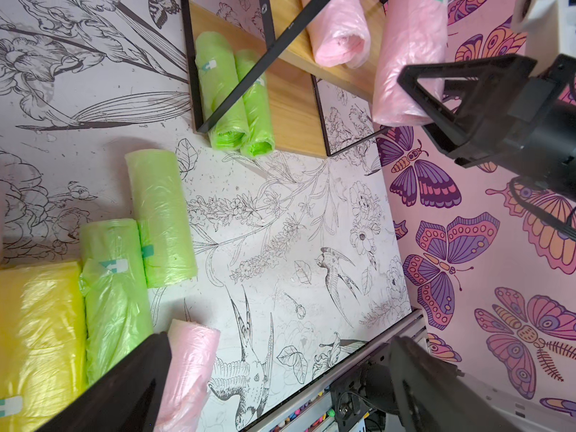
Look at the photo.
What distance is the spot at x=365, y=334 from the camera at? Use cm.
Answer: around 49.8 centimeters
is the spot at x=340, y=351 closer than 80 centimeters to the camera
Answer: yep
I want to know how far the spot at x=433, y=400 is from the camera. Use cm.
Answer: around 7.3 centimeters
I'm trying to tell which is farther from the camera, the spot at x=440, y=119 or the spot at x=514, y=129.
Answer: the spot at x=440, y=119
